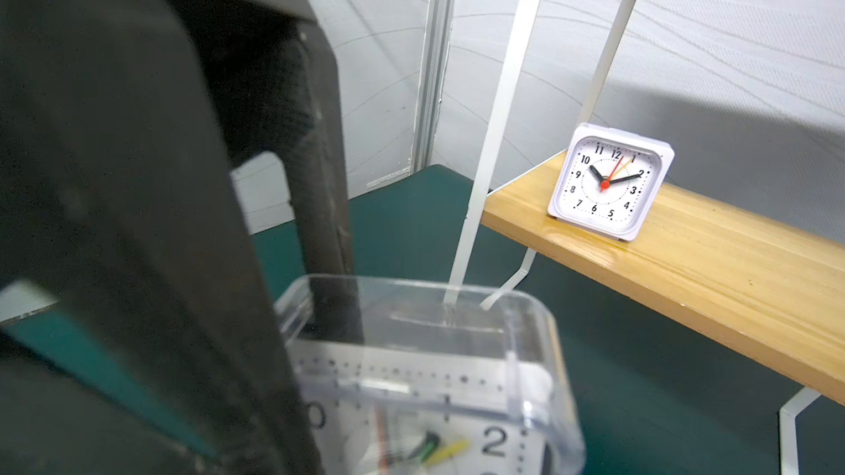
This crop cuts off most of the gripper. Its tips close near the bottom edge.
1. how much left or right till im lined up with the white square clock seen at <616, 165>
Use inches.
Probably 5.6 inches to the right.
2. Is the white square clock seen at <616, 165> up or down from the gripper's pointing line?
It's up.
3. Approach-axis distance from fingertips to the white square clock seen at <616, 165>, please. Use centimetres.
18.3 centimetres along the approach axis.
